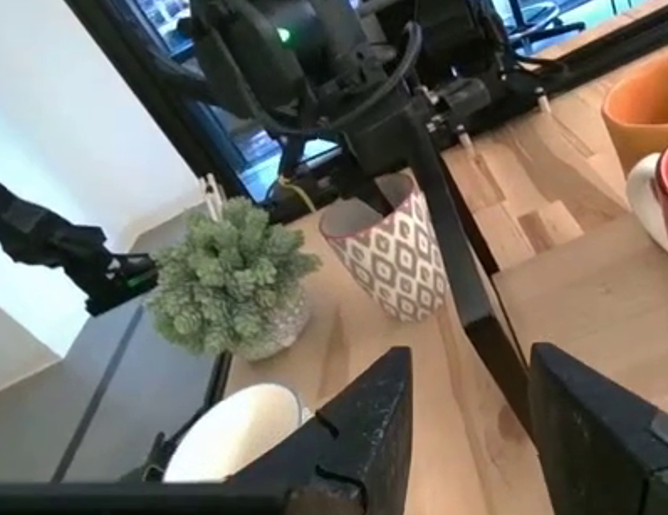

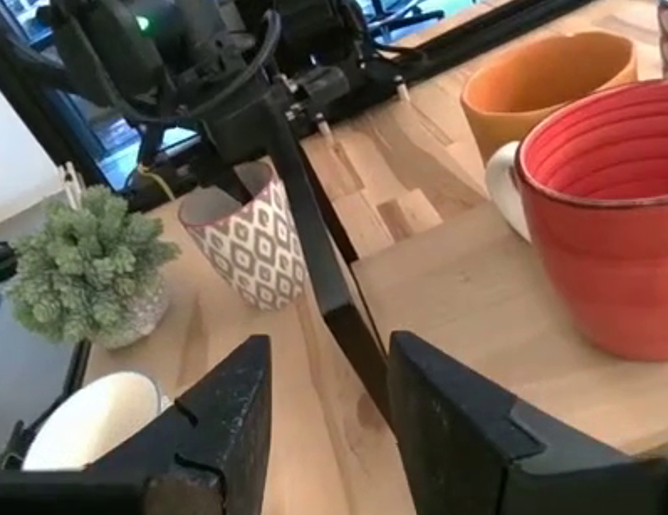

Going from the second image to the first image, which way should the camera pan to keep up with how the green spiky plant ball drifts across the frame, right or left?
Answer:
right
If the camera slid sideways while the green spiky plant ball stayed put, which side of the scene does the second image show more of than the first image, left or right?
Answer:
right
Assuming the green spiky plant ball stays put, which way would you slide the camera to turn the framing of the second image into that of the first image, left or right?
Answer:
left
